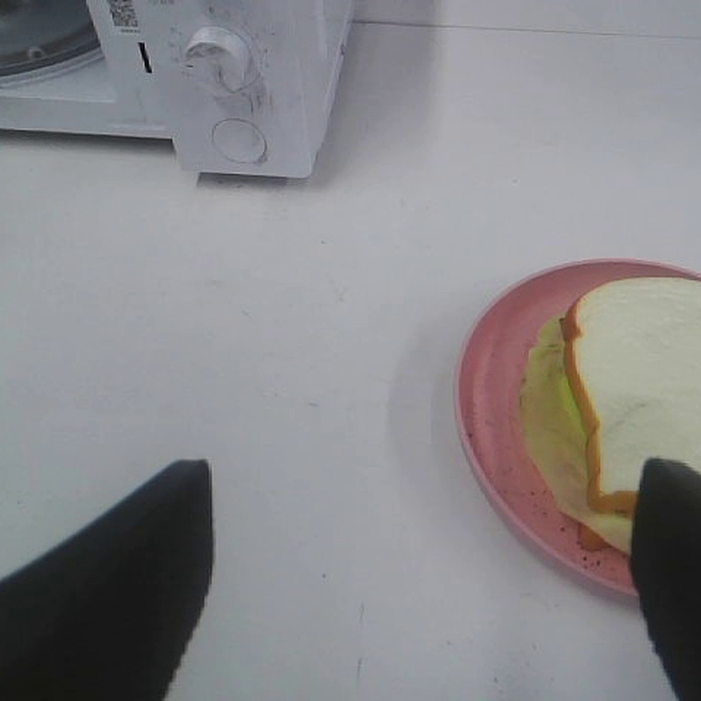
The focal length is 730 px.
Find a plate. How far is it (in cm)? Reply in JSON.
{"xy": [500, 342], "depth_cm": 43.0}
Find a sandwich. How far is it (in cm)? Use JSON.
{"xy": [652, 368], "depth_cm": 37.1}
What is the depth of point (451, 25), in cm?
68.7
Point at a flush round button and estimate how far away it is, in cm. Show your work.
Position in the image: (240, 139)
Edges: (212, 140), (265, 140)
Apparent span = 265 − 212 = 53 px
Real span ≈ 3.6 cm
Distance = focal length × real span ÷ apparent span = 730 × 3.6 ÷ 53 = 49.6 cm
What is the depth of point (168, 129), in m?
0.49
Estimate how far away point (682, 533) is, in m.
0.10
